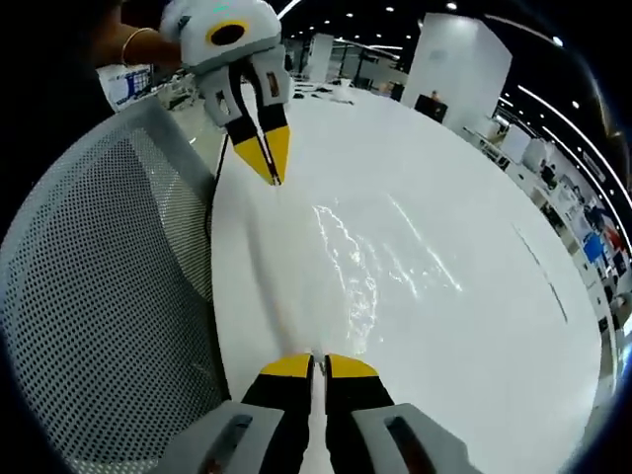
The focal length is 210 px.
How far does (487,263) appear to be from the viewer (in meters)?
0.231

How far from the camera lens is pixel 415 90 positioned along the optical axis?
1894mm

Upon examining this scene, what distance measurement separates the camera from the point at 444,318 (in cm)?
17.2

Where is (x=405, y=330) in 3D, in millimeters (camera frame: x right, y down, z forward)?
(77, 69, 162)

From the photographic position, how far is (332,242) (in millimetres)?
215

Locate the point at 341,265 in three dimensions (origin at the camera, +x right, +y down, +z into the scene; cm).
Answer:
(2.3, 1.3, 19.8)

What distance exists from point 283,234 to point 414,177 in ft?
0.928

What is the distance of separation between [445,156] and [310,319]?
0.621 meters

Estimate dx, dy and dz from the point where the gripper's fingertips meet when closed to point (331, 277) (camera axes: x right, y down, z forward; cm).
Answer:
(0.2, -3.1, 6.0)

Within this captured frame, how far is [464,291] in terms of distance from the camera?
0.195 metres

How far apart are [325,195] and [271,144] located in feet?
0.401

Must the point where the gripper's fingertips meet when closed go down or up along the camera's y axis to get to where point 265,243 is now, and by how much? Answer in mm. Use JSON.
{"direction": "up", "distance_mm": 63}

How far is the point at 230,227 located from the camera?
20.9 cm

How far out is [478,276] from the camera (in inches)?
8.34

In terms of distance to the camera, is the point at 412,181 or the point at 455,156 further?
the point at 455,156

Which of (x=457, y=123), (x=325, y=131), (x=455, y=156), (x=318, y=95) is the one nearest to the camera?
(x=325, y=131)

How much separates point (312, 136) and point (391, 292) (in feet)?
1.174

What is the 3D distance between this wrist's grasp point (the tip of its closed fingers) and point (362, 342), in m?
0.040

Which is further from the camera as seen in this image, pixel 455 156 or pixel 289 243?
pixel 455 156

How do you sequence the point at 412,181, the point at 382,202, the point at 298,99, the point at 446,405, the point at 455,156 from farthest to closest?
the point at 298,99
the point at 455,156
the point at 412,181
the point at 382,202
the point at 446,405

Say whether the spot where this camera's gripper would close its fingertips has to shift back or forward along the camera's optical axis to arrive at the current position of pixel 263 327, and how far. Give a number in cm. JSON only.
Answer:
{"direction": "forward", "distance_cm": 2.1}

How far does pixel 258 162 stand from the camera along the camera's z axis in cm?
15.9

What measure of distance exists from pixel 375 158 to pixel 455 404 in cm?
40.5

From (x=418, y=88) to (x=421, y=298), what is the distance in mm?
2972

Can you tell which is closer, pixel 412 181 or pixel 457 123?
pixel 412 181

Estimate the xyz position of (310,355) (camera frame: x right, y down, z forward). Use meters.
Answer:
(-0.003, 0.054, 0.098)

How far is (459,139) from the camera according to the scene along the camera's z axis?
2.618 feet
